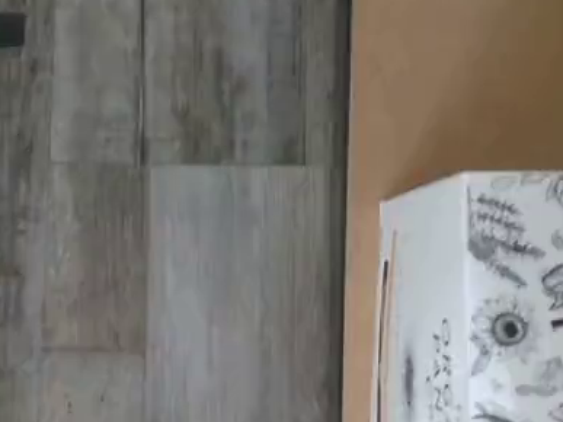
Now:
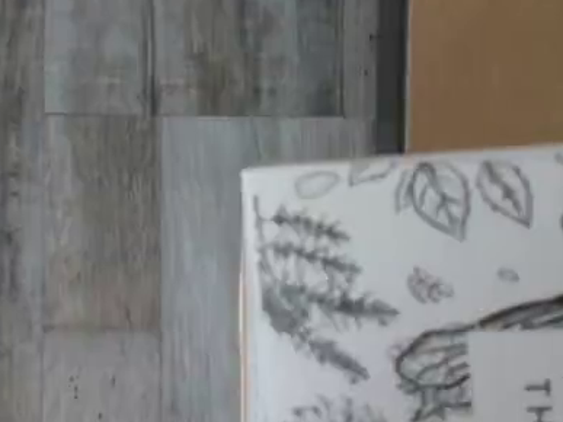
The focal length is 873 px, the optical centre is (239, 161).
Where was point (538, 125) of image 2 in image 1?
[458, 167]
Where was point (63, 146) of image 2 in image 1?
[64, 190]
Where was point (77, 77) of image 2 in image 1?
[78, 131]
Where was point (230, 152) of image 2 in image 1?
[208, 195]
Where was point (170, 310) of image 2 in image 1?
[154, 334]
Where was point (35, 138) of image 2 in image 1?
[41, 183]
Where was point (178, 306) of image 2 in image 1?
[161, 331]
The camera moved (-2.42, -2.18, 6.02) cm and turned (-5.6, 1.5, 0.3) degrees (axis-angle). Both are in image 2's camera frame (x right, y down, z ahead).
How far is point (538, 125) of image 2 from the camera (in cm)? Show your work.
Match in image 1: (458, 167)
Lens distortion: small
Without the rotation = (458, 167) rotated by (5.6, -1.5, -0.3) degrees = (435, 81)
Disparity in x = 435 - 538 = -103 px
Pixels from centre = 435 - 239 = 196 px
Depth = (focal length × move right - pixels from centre × move ahead) / disparity = (873 × (-2.42) - 196 × 6.02) / (-103) = (-2112.66 - 1179.92) / (-103) = -3292.58 / (-103) = 32.0 cm
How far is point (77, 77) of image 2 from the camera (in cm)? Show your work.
Match in image 1: (78, 131)
Lens distortion: small
Without the rotation = (78, 131) rotated by (5.6, -1.5, -0.3) degrees = (52, 46)
Disparity in y = 46 - 77 = -31 px
Pixels from centre = 46 - 161 = -115 px
Depth = (focal length × move down - pixels from centre × move ahead) / disparity = (873 × (-2.18) - (-115) × 6.02) / (-31) = (-1903.14 - (-692.3)) / (-31) = -1210.84 / (-31) = 39.1 cm
